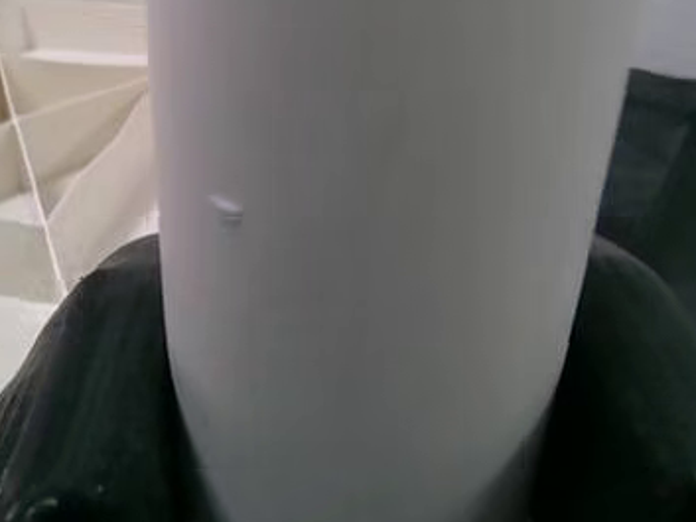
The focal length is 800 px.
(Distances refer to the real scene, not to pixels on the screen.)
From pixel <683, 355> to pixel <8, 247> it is 251mm.
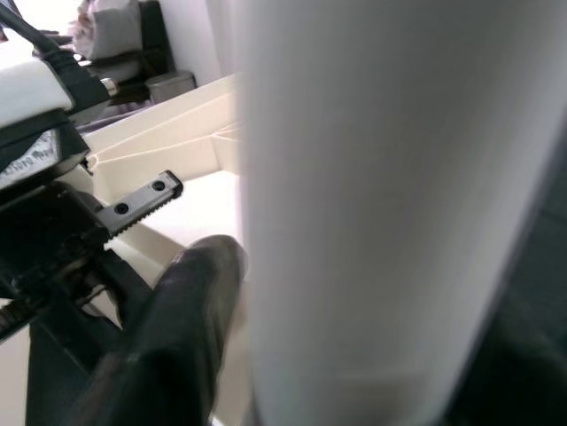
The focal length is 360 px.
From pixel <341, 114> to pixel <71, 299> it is 122mm.
